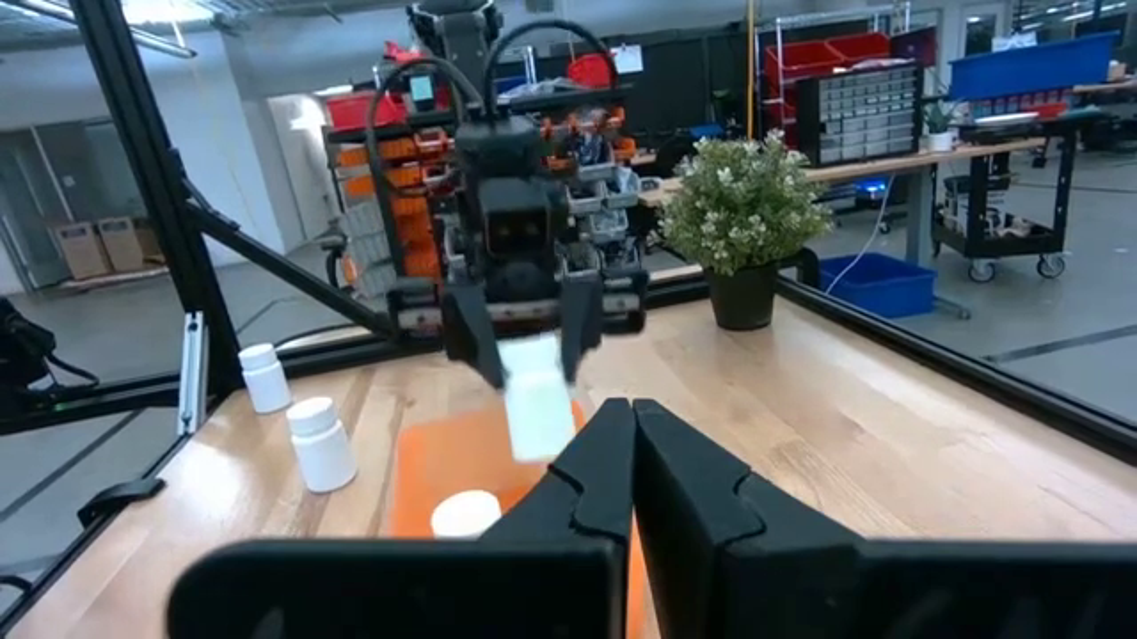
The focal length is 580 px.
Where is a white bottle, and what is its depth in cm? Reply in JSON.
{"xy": [322, 444], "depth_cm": 47.9}
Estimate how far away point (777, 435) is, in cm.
48.2
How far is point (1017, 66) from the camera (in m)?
3.051
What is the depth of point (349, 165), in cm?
314.4
